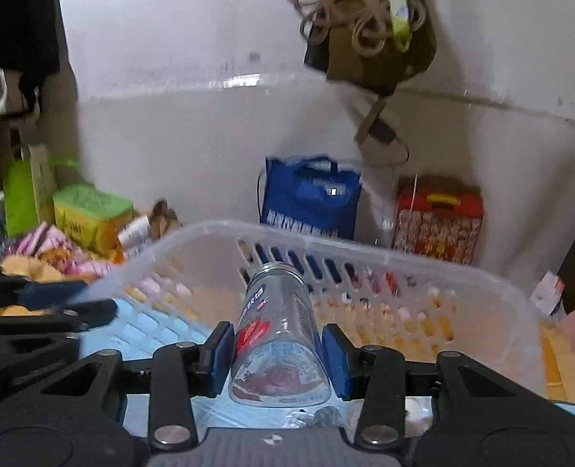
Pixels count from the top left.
the spot at (553, 299) depth value: 86.3 cm.
farther target (the spot at (513, 139), the spot at (81, 130)): The spot at (81, 130).
real distance the spot at (553, 299) to the spot at (513, 139): 50.6 cm.
